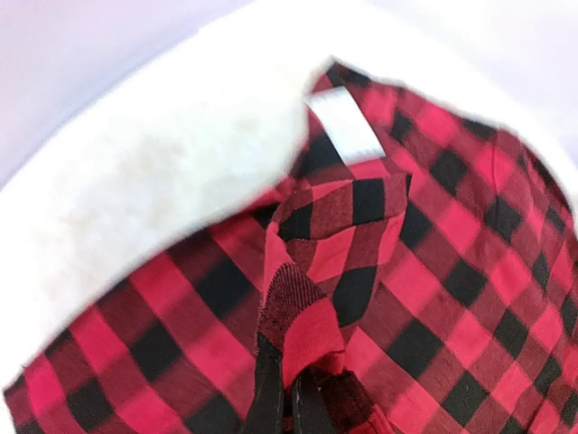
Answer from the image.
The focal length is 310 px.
- What's the depth to the spot at pixel (481,231)? Tell me briefly.
- Roughly 261 mm from the viewpoint.
- The spot at pixel (77,416): less than 87 mm from camera?
- no
- Please determine how far apart the spot at pixel (85,321) and the spot at pixel (536,86) are. Tell me briefly.
- About 657 mm apart.
- How far does the camera sit from the spot at pixel (88,15)? Tell me briefly.
- I'd say 237 mm.
- Compute the depth of the spot at pixel (152,340) in camera coordinates. Tell me briefly.
- I'd say 215 mm.
- Where along the depth axis is the spot at pixel (536,86), counting from the camera? Tell me briefly.
- The spot at pixel (536,86) sits about 348 mm away.
- what depth is the spot at pixel (85,321) at
Tell me briefly.
- About 215 mm.
